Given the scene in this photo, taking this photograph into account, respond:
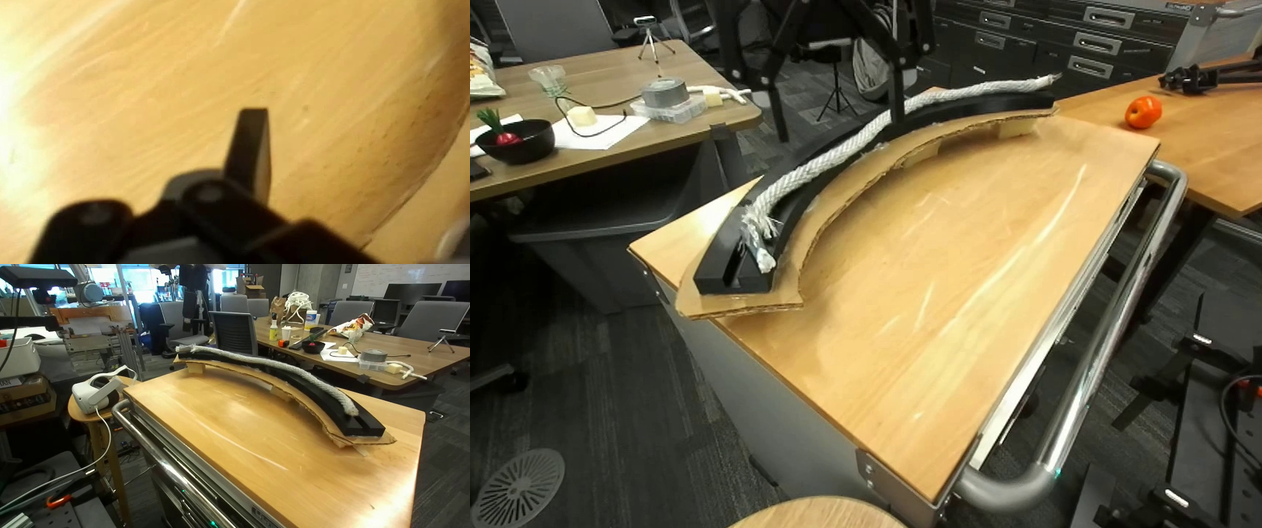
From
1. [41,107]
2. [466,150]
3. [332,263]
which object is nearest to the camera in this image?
[332,263]

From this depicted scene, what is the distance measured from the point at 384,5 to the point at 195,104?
11.9 cm

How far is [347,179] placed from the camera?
1.084 feet

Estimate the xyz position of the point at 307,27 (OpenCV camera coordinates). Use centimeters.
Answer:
(3.9, -5.7, 31.5)

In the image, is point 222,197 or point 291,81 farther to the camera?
point 291,81

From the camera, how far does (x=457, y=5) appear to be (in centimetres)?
29.8

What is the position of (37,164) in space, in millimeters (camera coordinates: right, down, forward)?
(-110, 18, 362)

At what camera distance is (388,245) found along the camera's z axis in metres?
0.277

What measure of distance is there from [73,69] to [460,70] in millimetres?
214

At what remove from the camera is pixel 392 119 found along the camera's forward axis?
31.8 centimetres

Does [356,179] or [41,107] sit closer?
[356,179]

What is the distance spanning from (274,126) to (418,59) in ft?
0.290

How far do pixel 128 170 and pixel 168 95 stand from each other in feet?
0.164

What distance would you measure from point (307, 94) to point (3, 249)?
0.662 feet

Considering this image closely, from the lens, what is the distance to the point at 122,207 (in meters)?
0.114

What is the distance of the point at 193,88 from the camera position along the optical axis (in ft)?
1.098

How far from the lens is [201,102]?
0.336 metres

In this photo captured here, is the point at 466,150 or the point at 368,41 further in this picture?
the point at 368,41

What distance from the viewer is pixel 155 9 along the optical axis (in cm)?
32.8

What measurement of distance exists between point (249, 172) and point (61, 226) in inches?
1.47

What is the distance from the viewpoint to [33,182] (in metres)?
0.364

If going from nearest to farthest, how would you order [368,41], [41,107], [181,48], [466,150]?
[466,150], [368,41], [181,48], [41,107]

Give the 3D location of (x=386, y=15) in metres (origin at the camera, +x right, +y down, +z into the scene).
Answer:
(0.081, -0.063, 0.306)
